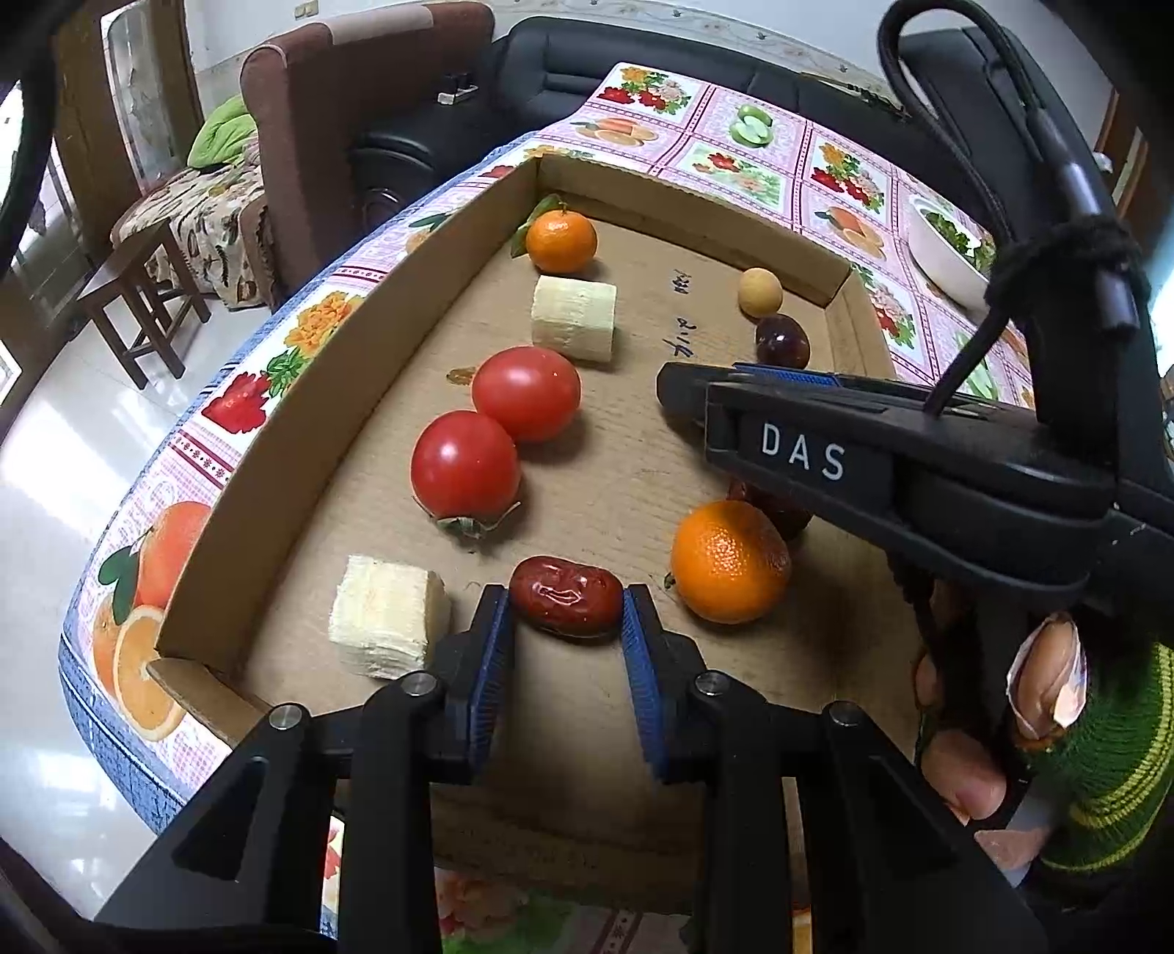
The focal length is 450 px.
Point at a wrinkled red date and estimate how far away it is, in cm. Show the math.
Pixel: (567, 606)
Endpoints: (557, 638), (575, 562)
Size in pixels = √((575 - 557)² + (638 - 562)²) = 78 px
Physical size ≈ 2.1 cm
Distance = focal length · physical size / size in pixels = 450 · 2.1 / 78 = 12.1 cm
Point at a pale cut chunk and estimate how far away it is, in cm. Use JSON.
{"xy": [386, 617], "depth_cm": 9.7}
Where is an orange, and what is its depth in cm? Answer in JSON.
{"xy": [731, 562], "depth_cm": 11.1}
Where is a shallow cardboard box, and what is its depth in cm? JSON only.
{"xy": [294, 455], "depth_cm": 12.3}
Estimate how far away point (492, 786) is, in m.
0.103
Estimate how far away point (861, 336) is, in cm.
19.0
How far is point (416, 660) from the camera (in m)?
0.094
